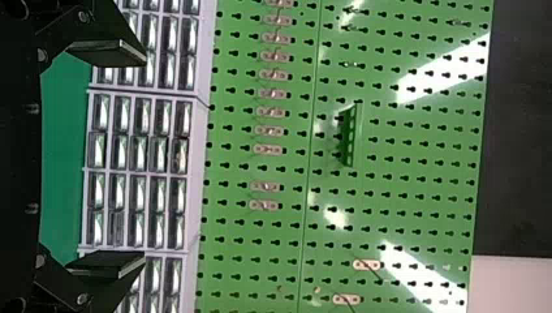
Find which of pixel x=267, y=58 and pixel x=80, y=101 lies farther from the camera.
Options: pixel x=80, y=101 | pixel x=267, y=58
=> pixel x=267, y=58
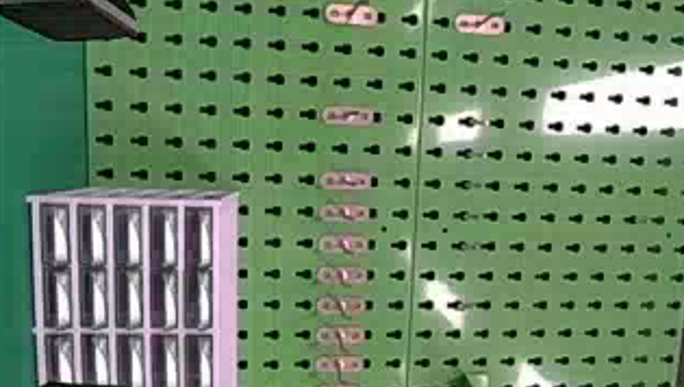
Find which of pixel x=42, y=318 and pixel x=665, y=44 lies farther from the camera.
Options: pixel x=665, y=44 | pixel x=42, y=318
=> pixel x=665, y=44
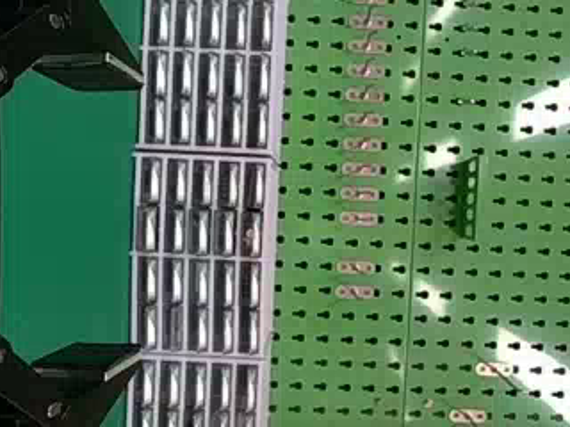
Find which of pixel x=460, y=216 and pixel x=104, y=253 lies farther from the camera.
Options: pixel x=104, y=253 | pixel x=460, y=216
=> pixel x=460, y=216
